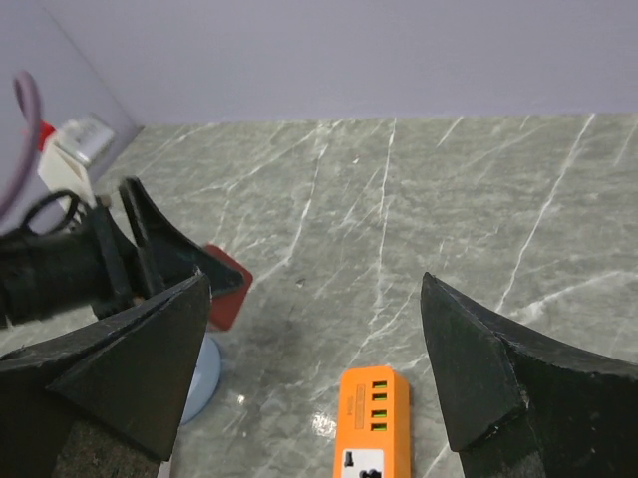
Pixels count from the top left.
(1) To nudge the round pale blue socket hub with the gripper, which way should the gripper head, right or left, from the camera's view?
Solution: Left.
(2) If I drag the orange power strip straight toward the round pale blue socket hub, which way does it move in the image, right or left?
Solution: Left.
